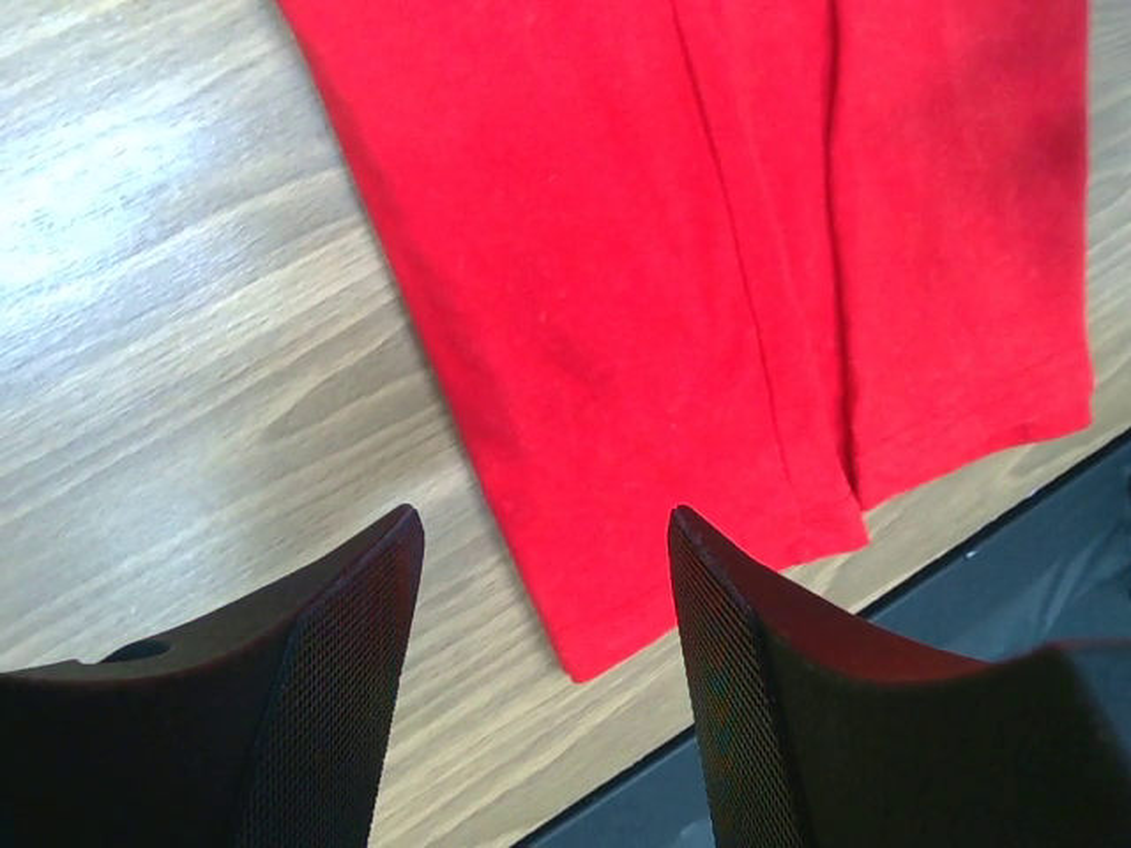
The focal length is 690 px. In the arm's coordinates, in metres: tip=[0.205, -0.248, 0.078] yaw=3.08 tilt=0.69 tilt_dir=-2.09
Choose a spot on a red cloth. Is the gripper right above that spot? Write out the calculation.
Red cloth: at (736, 260)
Where the gripper would land: (479, 447)
Gap right in the image ≈ 0.083 m
Gap up in the image ≈ 0.052 m
Image right, in the arm's axes = (cos(yaw), sin(yaw)) = (cos(3.08), sin(3.08)) = (-0.998, 0.062)
Image up, in the arm's axes = (-sin(yaw), cos(yaw)) = (-0.062, -0.998)
Move = gap right × image right + gap up × image up = 0.083 × (-0.998, 0.062) + 0.052 × (-0.062, -0.998) = (-0.086, -0.047) m
Goal = tip + move = (0.205, -0.248) + (-0.086, -0.047) = (0.119, -0.295) m
Distance to move = √((-0.086)² + (-0.047)²) = 0.098 m
Lined up (within 0.02 m)? 0.098 ≥ 0.02, so no
